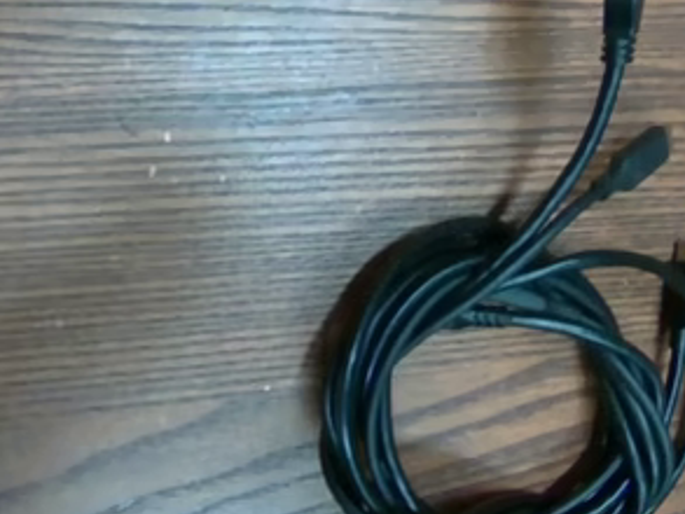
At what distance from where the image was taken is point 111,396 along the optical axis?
0.727 feet

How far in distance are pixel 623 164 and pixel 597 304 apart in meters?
0.045

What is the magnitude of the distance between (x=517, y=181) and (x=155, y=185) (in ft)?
0.366

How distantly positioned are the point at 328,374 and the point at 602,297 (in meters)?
0.093

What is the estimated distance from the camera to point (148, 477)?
0.743ft

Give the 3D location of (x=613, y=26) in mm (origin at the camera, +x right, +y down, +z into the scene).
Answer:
(69, -59, 196)

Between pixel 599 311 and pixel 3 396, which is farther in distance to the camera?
pixel 599 311

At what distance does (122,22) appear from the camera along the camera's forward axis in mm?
213

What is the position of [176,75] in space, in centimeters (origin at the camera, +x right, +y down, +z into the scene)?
(-4.7, -5.1, 21.7)

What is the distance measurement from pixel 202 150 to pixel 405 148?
6.1cm

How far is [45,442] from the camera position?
219 millimetres

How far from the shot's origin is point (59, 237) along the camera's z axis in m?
0.215

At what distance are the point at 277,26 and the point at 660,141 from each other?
0.418ft

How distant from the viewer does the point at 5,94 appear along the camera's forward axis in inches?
8.19

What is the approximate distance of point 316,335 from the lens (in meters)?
0.233

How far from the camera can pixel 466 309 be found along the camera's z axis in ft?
0.730

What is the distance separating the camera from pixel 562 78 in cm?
24.1

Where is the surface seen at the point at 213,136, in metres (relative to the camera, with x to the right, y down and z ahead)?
(-0.037, -0.035, 0.221)

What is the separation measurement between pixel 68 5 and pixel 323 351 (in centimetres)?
12.3
